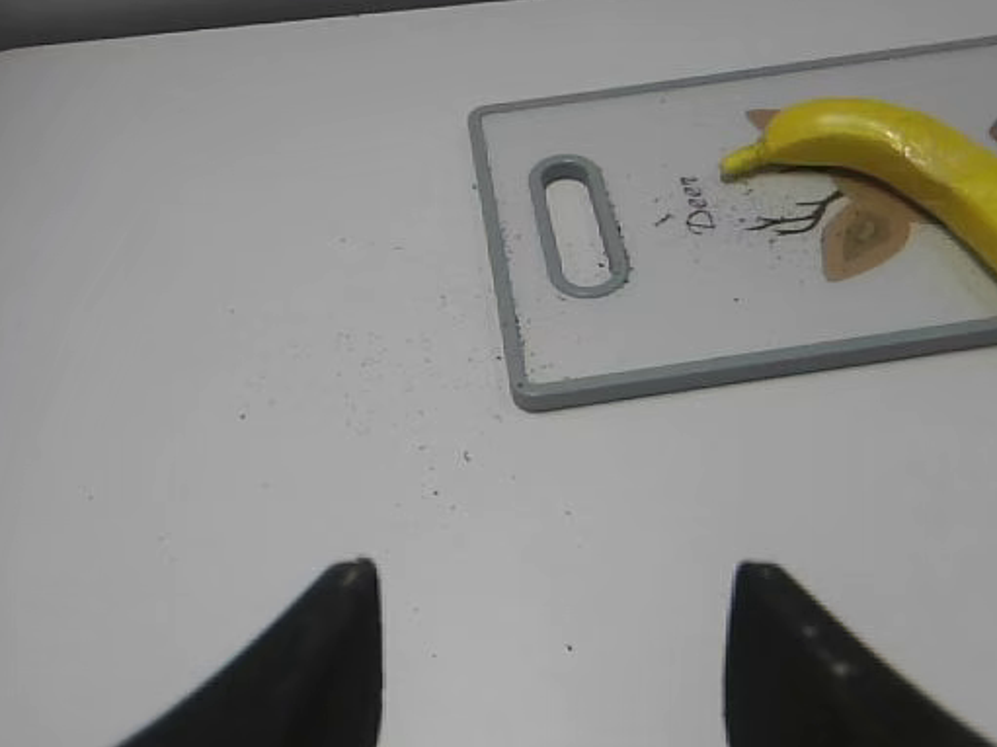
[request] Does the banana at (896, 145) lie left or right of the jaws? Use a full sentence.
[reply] Aligning the TCP with the banana at (896, 145) requires a shift to the right.
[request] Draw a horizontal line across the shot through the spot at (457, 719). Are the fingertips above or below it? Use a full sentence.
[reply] The fingertips appear above the spot at (457, 719) in the shot.
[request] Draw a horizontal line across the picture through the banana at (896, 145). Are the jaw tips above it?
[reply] No.
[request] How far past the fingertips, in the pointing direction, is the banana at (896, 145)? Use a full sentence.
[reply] The gripper's remaining advance to be level with the banana at (896, 145) is 38.2 centimeters.
